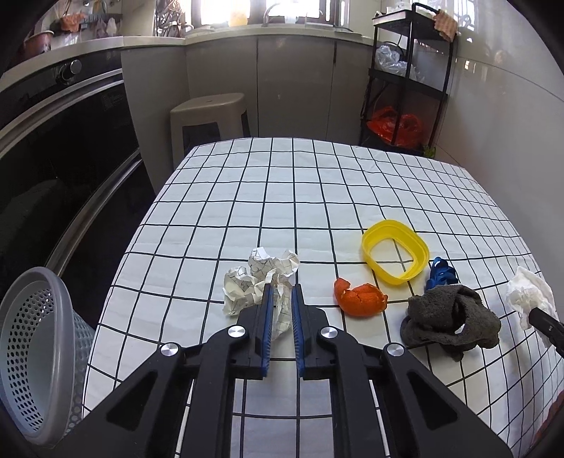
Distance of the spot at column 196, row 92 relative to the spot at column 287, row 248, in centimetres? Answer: 104.2
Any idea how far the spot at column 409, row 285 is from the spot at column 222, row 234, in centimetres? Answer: 20.5
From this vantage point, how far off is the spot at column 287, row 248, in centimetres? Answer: 21.9
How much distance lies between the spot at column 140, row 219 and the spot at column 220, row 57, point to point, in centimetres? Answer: 79.8
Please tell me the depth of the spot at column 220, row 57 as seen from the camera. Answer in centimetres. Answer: 71.2
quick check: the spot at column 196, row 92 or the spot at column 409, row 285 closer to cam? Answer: spot at column 409, row 285
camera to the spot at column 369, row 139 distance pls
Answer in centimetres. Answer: 85.5
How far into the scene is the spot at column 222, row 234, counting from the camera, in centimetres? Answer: 23.2
